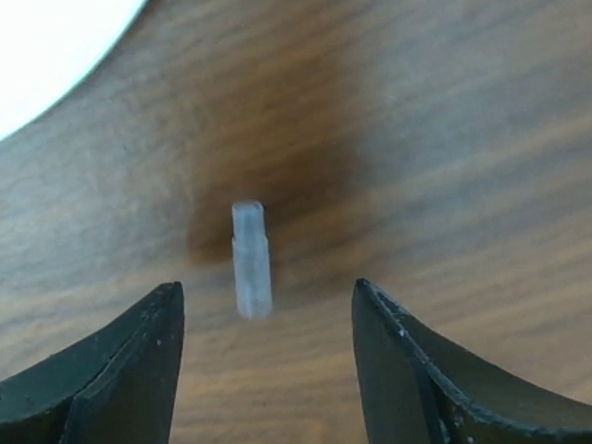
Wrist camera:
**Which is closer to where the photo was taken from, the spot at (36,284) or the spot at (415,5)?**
spot at (415,5)

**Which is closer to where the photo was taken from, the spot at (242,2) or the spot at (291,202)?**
spot at (242,2)

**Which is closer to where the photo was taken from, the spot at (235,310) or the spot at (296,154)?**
spot at (296,154)

